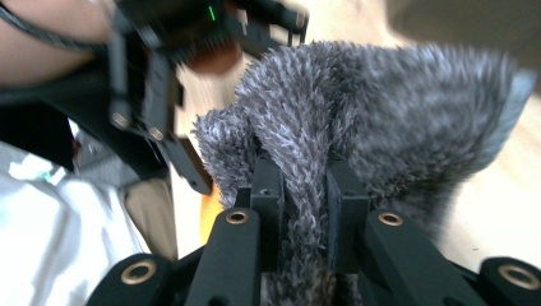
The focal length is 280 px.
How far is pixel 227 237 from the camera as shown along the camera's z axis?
0.06 meters

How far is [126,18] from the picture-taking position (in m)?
0.15

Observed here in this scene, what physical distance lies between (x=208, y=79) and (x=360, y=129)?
28.2 centimetres

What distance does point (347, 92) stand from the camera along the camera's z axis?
0.09 metres

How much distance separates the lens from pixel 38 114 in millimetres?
1086

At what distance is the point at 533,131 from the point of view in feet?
0.66

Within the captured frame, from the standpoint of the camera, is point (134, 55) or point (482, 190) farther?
point (482, 190)

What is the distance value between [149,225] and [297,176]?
31.4cm

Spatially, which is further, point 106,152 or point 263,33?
point 106,152

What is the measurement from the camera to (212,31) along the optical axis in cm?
16.3

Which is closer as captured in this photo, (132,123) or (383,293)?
(383,293)

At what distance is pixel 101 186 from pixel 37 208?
0.268ft

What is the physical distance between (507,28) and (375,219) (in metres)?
0.30

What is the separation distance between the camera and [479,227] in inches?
7.13

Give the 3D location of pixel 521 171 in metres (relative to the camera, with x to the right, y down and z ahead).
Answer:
(0.174, 0.013, 0.191)

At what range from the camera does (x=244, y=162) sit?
0.09 metres

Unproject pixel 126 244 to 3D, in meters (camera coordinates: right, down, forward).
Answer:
(-0.160, 0.103, 0.309)

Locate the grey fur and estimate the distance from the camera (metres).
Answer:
(394,109), 0.086 metres
